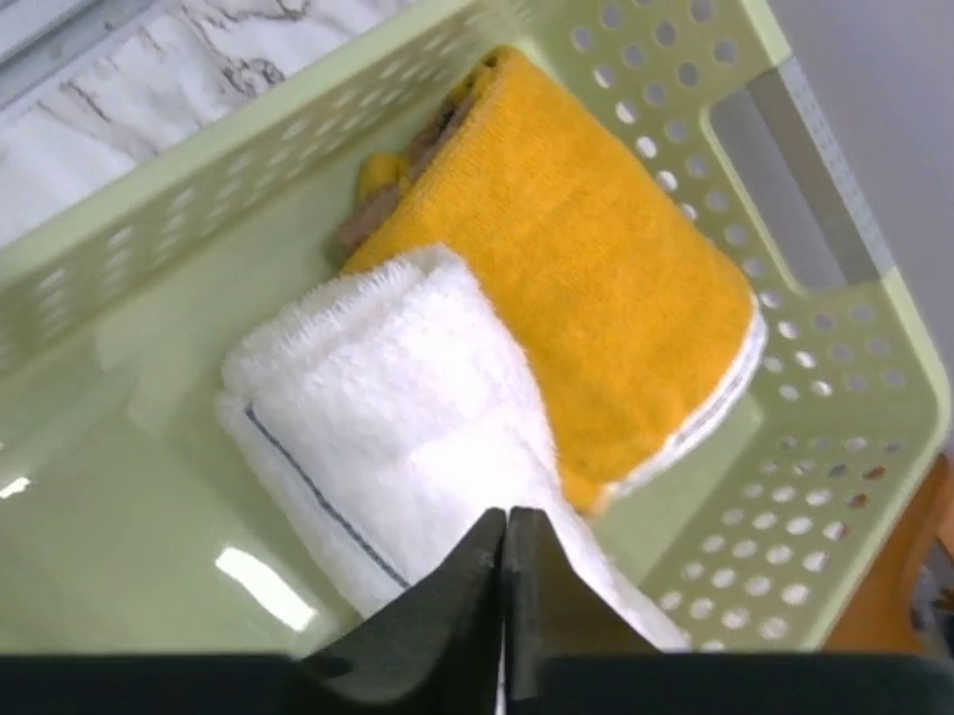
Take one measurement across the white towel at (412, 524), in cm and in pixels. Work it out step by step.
Physical size ≈ 6.7 cm
Edges: (331, 578), (550, 435)
Size in pixels = √((550 - 331)² + (578 - 435)²) = 262 px
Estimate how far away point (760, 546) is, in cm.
27.9
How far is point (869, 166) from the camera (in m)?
0.272
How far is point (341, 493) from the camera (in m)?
0.178
